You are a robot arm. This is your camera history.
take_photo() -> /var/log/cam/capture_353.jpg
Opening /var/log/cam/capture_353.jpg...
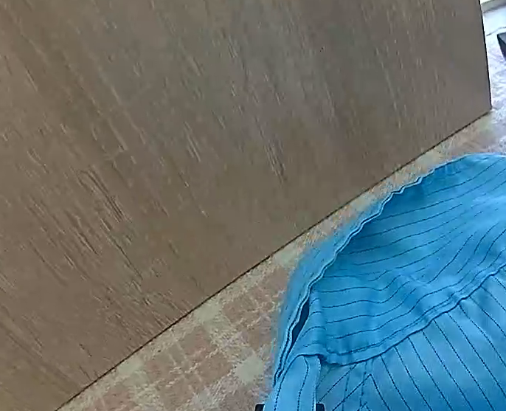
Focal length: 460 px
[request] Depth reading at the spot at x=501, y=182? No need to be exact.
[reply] About 7 in.
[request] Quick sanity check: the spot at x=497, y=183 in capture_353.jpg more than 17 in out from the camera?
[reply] No.
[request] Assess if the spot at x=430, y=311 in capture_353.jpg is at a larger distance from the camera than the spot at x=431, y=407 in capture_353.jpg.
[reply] Yes.
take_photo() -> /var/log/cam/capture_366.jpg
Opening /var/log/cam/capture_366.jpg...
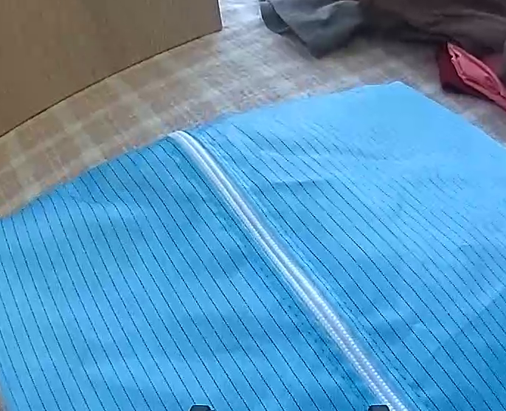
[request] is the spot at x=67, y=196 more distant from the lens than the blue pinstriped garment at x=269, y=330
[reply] Yes.
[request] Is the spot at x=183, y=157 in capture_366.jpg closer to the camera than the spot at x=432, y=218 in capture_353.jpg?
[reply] No.
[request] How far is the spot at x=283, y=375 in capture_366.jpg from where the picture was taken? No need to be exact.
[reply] About 7 in.
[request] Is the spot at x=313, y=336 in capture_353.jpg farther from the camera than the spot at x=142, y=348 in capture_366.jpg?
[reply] No.
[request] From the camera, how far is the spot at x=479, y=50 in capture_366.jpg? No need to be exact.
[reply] About 14 in.
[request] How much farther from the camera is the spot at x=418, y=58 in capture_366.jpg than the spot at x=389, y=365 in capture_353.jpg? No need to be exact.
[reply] 10 in.
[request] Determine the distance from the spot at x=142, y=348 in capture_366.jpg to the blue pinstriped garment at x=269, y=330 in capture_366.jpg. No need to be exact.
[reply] About 2 in.
